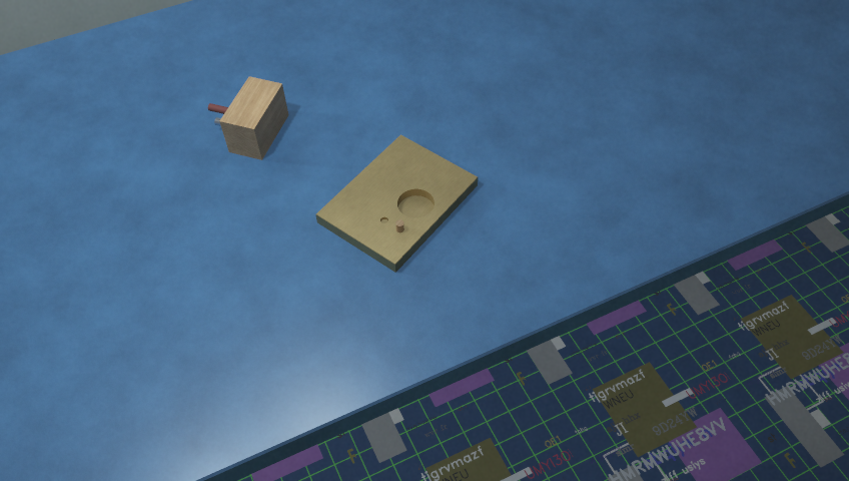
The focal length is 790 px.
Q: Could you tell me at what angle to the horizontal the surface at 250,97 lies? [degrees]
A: 0
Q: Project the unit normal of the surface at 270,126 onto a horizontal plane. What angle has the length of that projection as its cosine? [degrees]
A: 0
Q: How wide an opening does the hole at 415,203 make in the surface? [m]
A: 0.036
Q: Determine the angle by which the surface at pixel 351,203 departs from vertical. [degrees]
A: 90
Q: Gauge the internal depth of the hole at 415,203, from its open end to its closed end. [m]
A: 0.010
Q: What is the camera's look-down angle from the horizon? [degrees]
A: 53
